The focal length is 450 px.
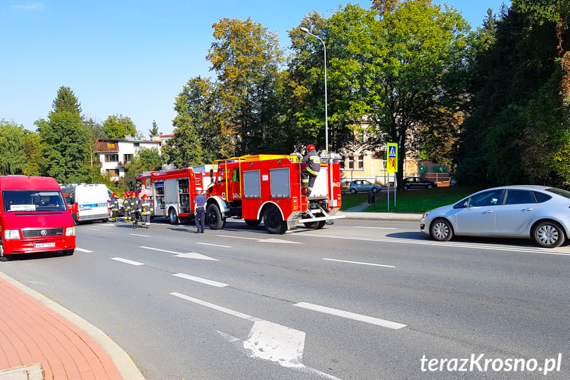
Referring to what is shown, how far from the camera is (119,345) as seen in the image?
5.26 metres

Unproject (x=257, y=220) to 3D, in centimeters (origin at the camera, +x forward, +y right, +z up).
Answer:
(1886, -114, -128)

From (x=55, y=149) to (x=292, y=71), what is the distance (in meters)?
42.0

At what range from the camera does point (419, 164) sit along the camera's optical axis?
225 ft

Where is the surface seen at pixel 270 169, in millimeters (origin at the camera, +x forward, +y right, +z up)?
(16016, -519, 731)

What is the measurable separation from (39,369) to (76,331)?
1.17m

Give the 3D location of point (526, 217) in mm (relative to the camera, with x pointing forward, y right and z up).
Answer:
(10695, 5763, -646)

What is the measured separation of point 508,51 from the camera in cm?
2838

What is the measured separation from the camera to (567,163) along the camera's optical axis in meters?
18.7

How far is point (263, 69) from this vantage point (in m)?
42.6

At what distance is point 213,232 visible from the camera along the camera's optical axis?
1753 cm

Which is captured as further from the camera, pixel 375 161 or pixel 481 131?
pixel 375 161

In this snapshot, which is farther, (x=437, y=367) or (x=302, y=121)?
(x=302, y=121)

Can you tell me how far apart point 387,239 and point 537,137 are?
991 centimetres

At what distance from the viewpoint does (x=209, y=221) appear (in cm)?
1911

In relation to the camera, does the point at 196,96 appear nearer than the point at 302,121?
No

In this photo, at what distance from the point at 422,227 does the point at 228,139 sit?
3455cm

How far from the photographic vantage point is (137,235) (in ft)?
58.7

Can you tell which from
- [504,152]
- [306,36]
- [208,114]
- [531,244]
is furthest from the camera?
[208,114]

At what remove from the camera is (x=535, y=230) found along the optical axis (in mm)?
10641

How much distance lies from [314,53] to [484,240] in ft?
88.8

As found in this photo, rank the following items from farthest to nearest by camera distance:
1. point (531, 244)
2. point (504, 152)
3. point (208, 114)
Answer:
point (208, 114) → point (504, 152) → point (531, 244)

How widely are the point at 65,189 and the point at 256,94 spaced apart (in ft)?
71.9
